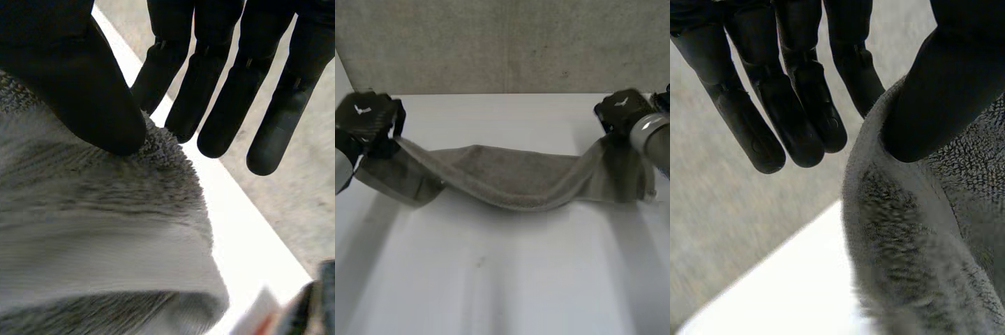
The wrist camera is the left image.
Could you figure out which of pixel (274, 232) and pixel (265, 266) is farther away? Pixel (274, 232).
Of pixel (235, 296) and pixel (210, 198), which one is farther from the camera? Pixel (210, 198).
Estimate how far from the lens pixel (254, 298) is. 36.0 cm.
At what distance from the camera does pixel (247, 287) appear? 36.7 cm.
Find the distance between pixel (232, 249) and the camera. 40.4 cm.
